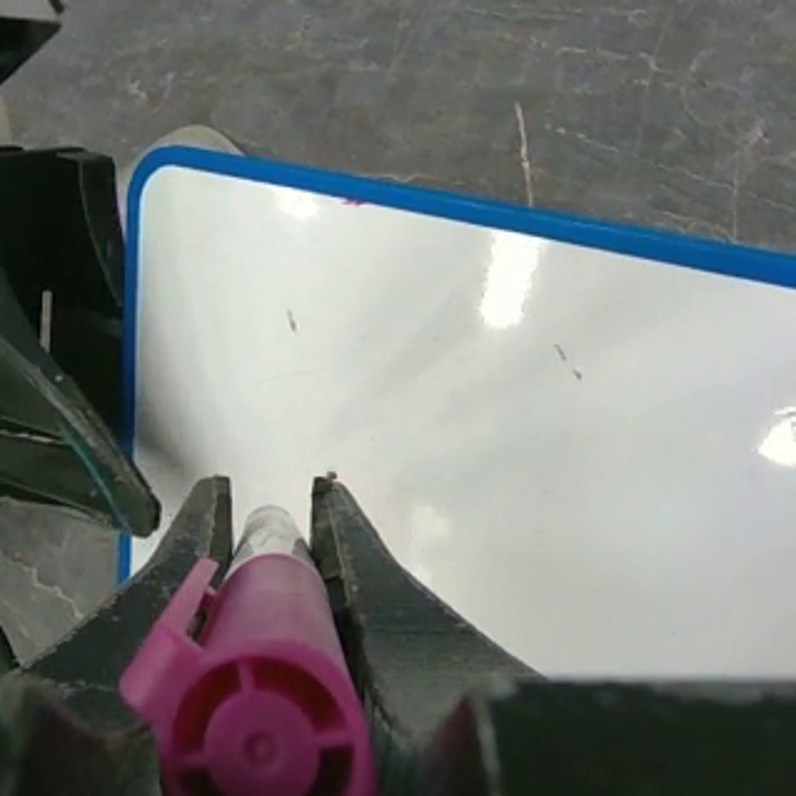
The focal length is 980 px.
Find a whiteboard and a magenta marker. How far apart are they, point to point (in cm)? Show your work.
Whiteboard: pixel (660, 455), depth: about 21.1 cm
Magenta marker: pixel (245, 697), depth: about 7.0 cm
Difference in the image plane: about 8.4 cm
Depth difference = 21.1 - 7.0 = 14.1 cm
Distance = sqrt(difference in the image plane^2 + depth difference^2) = sqrt(8.4^2 + 14.1^2) = 16.4 cm
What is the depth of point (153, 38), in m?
0.585
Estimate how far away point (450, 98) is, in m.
0.453
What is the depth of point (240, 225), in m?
0.266
